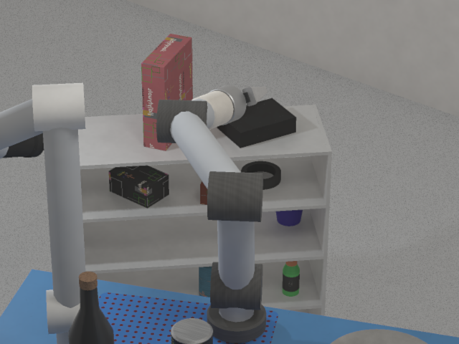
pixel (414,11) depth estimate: 5.39 metres
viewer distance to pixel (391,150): 5.25 metres
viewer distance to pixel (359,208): 4.93 metres
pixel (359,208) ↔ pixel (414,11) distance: 0.85 metres
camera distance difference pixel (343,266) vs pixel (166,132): 1.71 metres
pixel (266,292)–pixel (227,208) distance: 1.40 metres
